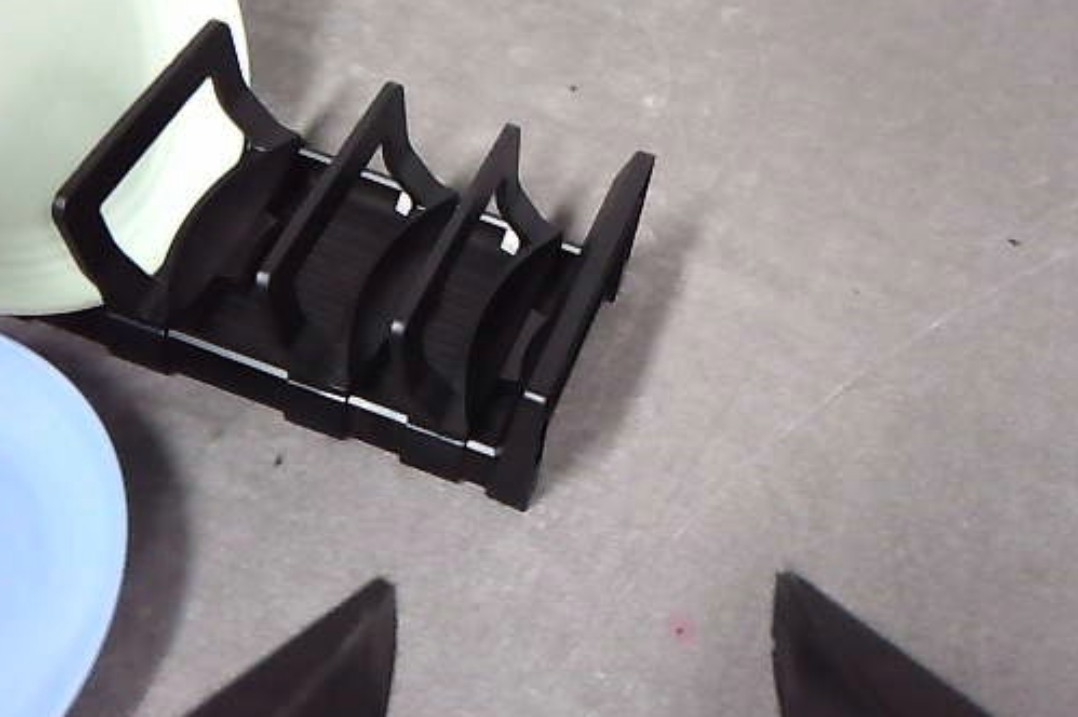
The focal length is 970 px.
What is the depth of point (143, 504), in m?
0.346
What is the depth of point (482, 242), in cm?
40.8
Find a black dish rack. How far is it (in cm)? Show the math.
Location: (409, 318)
Edges: (99, 145), (585, 332)
Apparent size = √((585 - 99)² + (332 - 145)²) = 521 px
Real size ≈ 17.2 cm
Distance from the camera = focal length · real size / apparent size = 970 · 17.2 / 521 = 32.0 cm
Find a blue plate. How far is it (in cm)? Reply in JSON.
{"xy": [1, 530], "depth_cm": 32.5}
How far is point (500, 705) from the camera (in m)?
0.325
